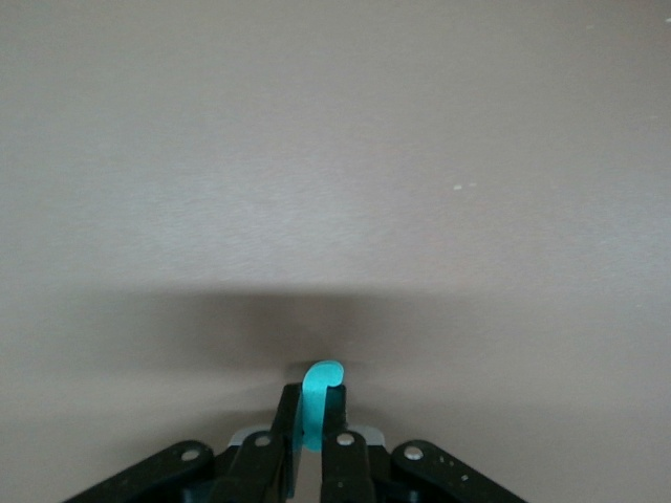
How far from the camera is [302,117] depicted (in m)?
0.163

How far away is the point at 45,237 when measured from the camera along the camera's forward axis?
0.150 meters

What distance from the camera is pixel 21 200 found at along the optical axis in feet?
0.488

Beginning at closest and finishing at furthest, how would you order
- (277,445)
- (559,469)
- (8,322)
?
(277,445) → (8,322) → (559,469)

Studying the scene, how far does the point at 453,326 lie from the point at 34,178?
6.77 inches

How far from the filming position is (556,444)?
0.173m

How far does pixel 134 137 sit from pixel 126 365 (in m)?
0.086

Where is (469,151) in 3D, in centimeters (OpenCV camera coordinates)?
(5.5, -4.4, 17.1)

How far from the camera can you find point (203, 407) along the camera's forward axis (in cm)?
15.5

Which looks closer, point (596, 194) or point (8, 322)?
point (8, 322)

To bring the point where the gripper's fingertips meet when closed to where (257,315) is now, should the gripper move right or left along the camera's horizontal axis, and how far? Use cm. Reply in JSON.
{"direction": "left", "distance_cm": 2.1}

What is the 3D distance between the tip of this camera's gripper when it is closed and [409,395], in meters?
0.040

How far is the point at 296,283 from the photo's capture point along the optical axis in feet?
0.528

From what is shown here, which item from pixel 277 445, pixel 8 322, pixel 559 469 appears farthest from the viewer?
pixel 559 469

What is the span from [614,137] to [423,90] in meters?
0.090

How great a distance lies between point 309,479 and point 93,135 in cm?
15.7

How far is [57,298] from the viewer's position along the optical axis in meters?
0.149

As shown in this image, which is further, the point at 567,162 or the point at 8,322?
the point at 567,162

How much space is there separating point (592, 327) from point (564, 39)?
0.128m

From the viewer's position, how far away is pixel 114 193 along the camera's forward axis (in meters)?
0.153

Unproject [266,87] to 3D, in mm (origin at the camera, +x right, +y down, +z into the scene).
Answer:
(-29, -67, 161)

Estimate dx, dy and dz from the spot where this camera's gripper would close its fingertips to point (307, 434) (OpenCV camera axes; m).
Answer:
(-0.001, 0.002, -0.019)

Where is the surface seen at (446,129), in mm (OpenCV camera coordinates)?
(45, -53, 170)

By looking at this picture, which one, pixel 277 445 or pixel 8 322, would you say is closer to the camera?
pixel 277 445

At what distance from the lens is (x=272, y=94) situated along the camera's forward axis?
0.529 feet

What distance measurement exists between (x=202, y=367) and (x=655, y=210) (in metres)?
0.207

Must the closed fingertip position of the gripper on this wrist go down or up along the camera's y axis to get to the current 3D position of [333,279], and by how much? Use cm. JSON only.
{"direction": "up", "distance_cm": 5.3}
